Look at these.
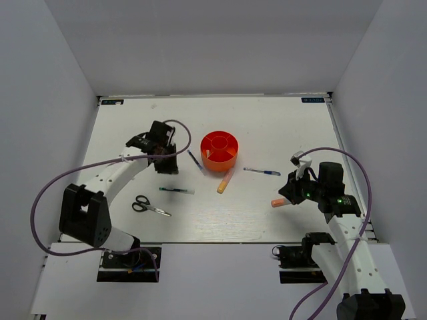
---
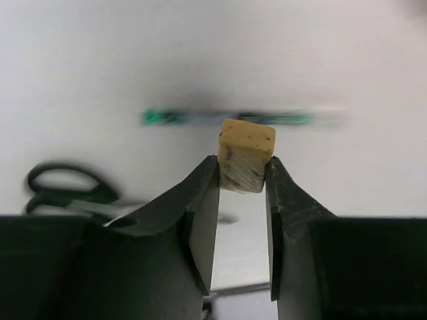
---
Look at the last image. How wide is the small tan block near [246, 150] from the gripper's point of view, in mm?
About 21 millimeters.
